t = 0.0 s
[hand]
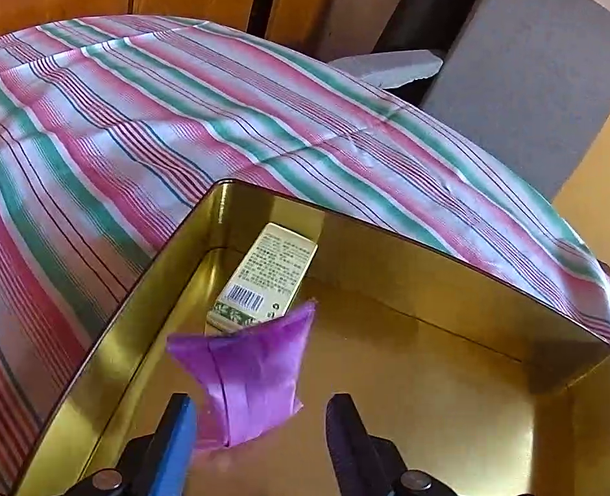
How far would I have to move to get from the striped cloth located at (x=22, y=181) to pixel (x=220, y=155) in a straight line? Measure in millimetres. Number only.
151
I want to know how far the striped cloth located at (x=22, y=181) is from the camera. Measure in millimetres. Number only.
226
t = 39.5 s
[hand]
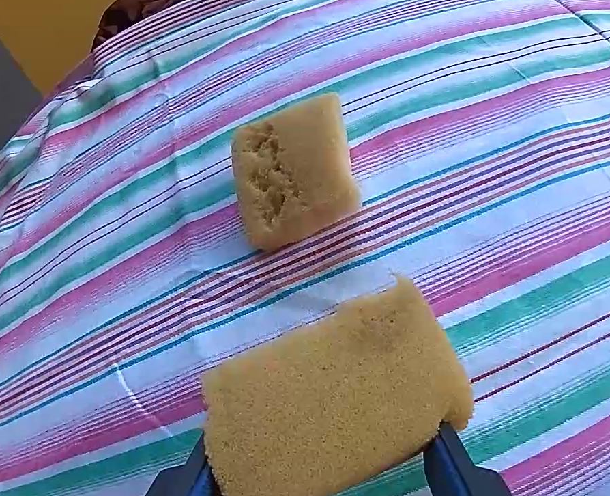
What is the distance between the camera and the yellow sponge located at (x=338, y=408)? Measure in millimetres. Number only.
98
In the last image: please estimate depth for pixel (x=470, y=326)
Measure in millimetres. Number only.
161
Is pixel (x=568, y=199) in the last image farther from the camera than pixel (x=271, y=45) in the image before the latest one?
No.
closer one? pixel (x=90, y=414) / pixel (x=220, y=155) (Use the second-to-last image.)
pixel (x=90, y=414)
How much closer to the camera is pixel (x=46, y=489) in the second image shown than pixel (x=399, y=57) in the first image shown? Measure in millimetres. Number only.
529
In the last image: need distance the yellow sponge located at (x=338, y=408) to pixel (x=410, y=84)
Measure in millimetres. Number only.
214
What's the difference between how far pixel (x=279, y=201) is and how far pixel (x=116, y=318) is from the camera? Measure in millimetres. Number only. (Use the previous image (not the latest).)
79
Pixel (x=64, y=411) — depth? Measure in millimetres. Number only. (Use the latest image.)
205
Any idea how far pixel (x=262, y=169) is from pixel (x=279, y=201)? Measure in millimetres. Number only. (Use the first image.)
100
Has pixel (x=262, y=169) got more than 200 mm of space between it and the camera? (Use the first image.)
Yes.
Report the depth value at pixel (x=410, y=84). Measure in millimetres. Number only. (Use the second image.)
246
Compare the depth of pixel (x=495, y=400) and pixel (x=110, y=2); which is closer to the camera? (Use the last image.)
pixel (x=495, y=400)
